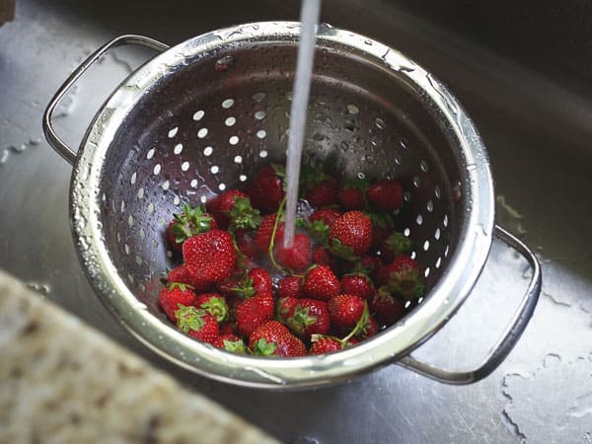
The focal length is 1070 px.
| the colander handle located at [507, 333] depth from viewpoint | 569 millimetres |
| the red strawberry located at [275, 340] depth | 632 millimetres |
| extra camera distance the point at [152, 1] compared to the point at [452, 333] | 148 millimetres |
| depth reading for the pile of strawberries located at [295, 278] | 682 millimetres |
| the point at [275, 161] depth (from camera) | 734 millimetres |
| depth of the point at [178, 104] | 649 millimetres |
